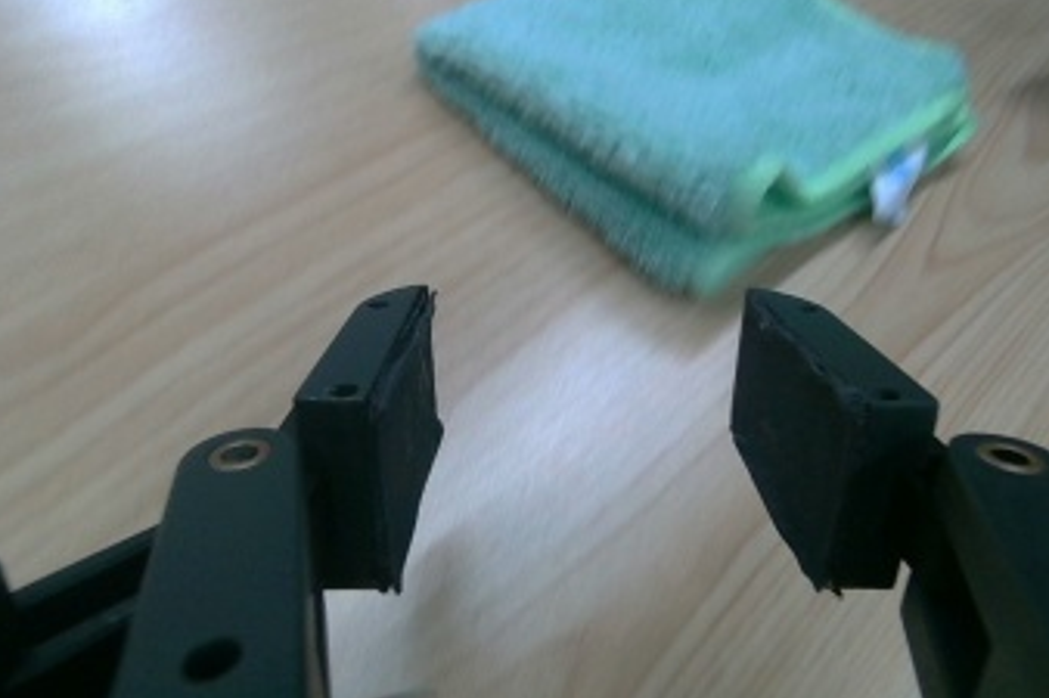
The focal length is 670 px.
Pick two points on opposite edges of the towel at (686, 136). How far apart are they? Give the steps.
Actual span ≈ 14.6 cm
Endpoints: (485, 136), (969, 136)
Span in pixels = 969 - 485 = 484 px
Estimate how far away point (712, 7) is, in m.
0.212
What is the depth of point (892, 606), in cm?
13.0
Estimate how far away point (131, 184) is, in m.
0.180
